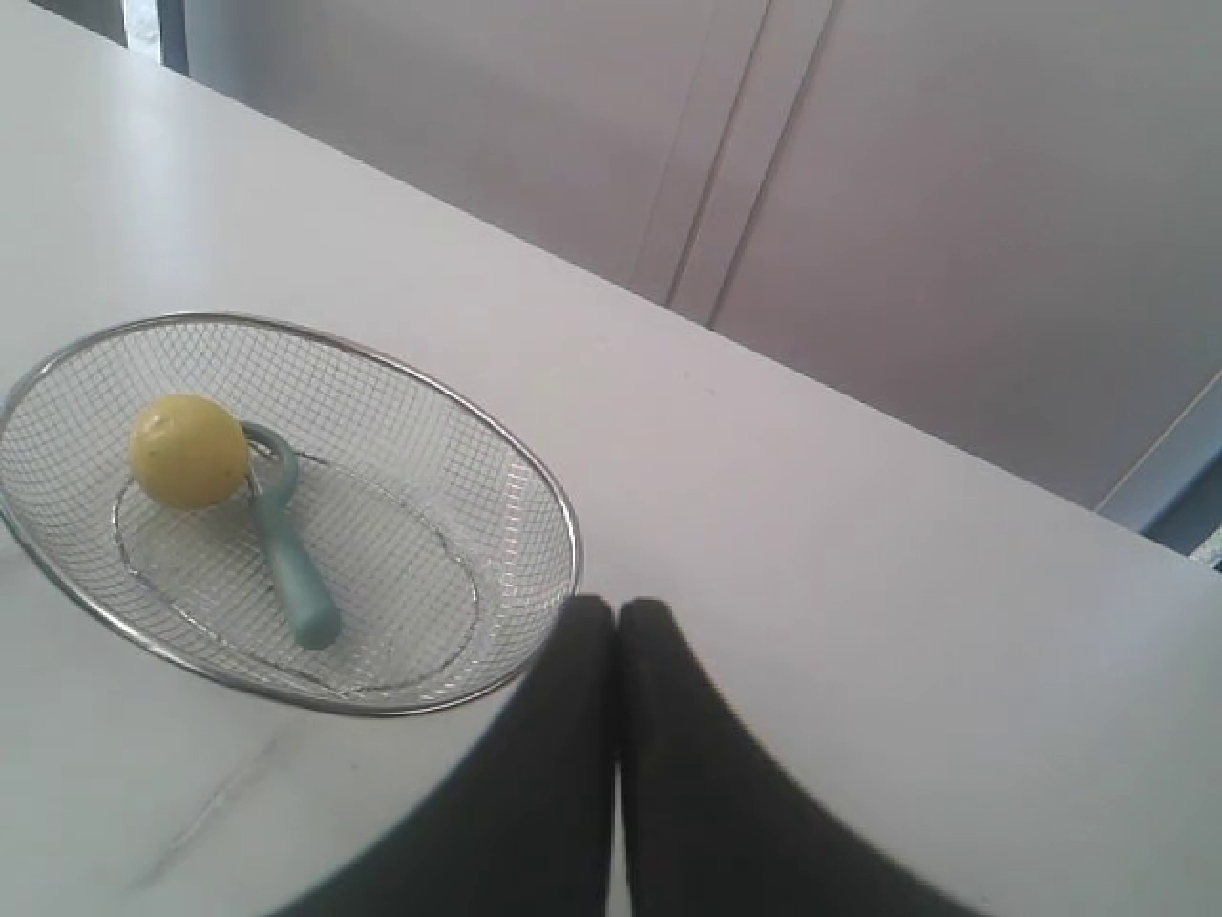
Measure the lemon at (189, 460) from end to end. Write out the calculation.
Actual size ≈ 6.0 cm
Edge pixels: (189, 394), (189, 509)
Apparent size = 509 - 394 = 115 px
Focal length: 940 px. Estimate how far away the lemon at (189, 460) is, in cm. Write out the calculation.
Depth = focal length × actual size / apparent size = 940 × 6.0 / 115 = 49.0 cm
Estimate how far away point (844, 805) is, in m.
0.493
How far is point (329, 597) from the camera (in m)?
0.483
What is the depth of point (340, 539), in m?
0.535
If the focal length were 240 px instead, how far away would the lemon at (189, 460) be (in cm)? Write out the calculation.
Depth = focal length × actual size / apparent size = 240 × 6.0 / 115 = 12.5 cm
